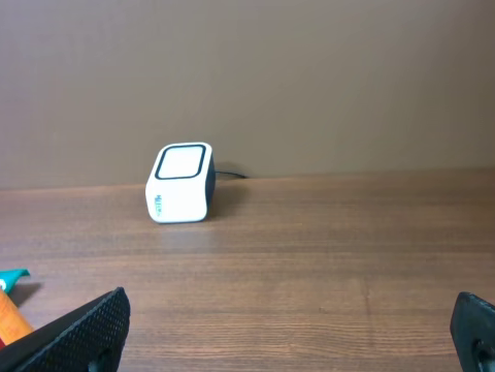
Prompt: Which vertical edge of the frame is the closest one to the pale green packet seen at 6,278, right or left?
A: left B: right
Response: A

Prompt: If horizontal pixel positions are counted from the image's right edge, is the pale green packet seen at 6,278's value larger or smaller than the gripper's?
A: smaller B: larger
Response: B

